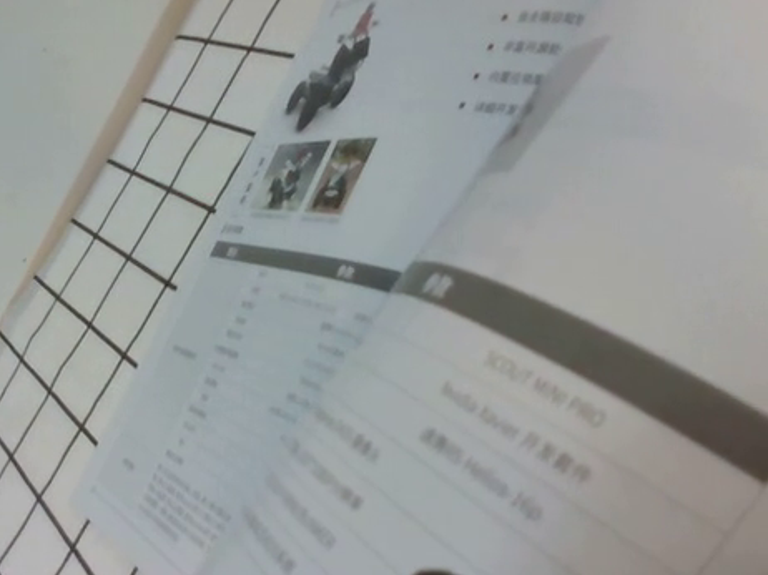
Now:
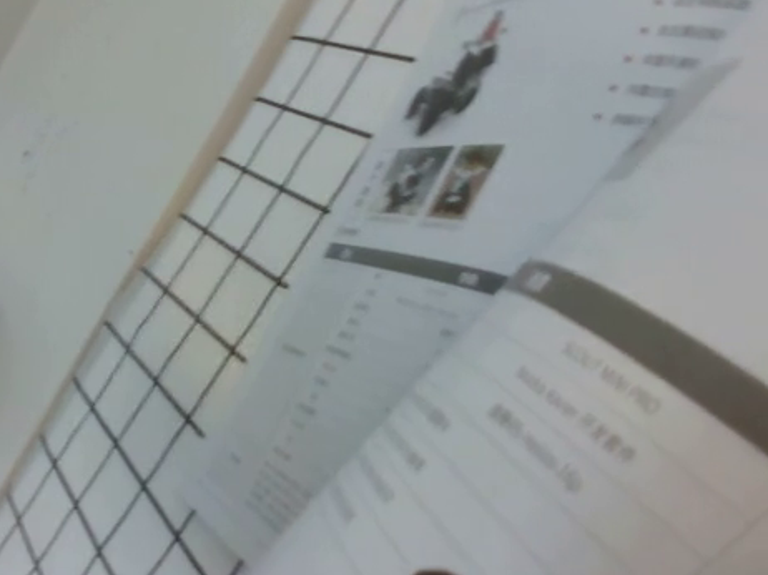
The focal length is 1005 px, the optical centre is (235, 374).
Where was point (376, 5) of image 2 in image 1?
[256, 3]
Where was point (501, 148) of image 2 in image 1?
[374, 141]
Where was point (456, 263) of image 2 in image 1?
[336, 257]
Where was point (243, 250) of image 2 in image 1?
[133, 253]
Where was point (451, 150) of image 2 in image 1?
[328, 144]
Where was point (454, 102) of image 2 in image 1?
[330, 96]
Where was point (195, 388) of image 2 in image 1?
[88, 395]
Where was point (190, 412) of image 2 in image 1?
[83, 421]
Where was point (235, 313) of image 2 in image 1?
[126, 317]
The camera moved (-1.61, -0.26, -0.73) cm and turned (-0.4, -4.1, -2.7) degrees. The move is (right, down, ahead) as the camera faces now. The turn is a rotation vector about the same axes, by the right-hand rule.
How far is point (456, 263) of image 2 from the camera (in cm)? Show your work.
Same point in image 1: (336, 257)
Lens distortion: small
Corrected for the turn = (336, 257) rotated by (0.4, 4.1, 2.7) degrees = (415, 255)
Shift in x = 415 - 456 = -41 px
Pixels from centre = 415 - 235 = 180 px
Depth = (focal length · move right - pixels from centre · move ahead) / shift = (1005 · (-1.61) - 180 · (-0.73)) / (-41) = (-1618.05 - (-131.4)) / (-41) = -1486.65 / (-41) = 36.3 cm
